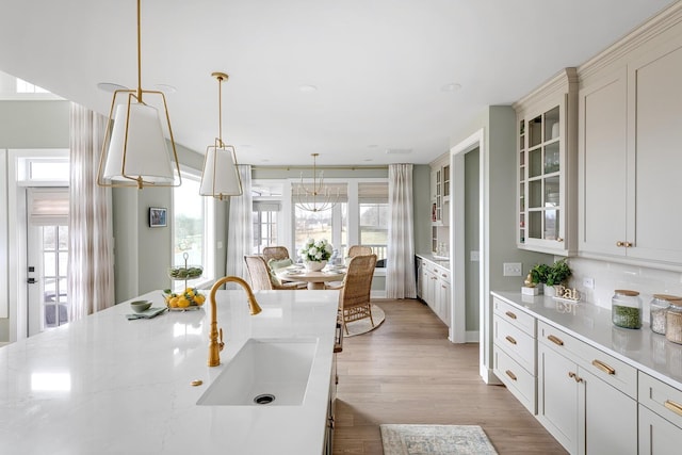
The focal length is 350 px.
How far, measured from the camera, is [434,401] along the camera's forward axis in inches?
114

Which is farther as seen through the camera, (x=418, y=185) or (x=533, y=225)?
(x=418, y=185)

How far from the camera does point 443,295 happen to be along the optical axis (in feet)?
15.9

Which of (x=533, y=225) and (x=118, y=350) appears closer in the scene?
(x=118, y=350)

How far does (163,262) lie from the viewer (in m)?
4.40

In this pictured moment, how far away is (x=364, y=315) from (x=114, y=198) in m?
3.47

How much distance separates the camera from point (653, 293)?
6.95 feet

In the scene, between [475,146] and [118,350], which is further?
[475,146]

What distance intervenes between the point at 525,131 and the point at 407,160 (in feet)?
10.4

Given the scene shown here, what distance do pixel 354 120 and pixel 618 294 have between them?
2713 mm

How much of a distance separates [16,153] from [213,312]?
13.6ft

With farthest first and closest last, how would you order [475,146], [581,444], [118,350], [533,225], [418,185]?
[418,185], [475,146], [533,225], [581,444], [118,350]

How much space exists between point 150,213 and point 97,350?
2.83 metres

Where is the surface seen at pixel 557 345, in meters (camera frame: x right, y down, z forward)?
(1.38, 0.75, 2.21)

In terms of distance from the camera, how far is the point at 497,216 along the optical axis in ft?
10.6

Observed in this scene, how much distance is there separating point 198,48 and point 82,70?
975 millimetres

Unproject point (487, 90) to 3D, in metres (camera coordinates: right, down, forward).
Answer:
(1.19, -1.12, 2.81)

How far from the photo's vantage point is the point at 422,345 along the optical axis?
419cm

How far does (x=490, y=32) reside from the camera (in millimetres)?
1964

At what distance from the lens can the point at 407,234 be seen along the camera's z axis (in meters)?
6.46

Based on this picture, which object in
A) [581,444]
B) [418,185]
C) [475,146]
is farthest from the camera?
[418,185]

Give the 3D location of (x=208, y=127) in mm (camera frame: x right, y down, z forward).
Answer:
(-1520, -1148, 3961)

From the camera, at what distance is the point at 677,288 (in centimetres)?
199
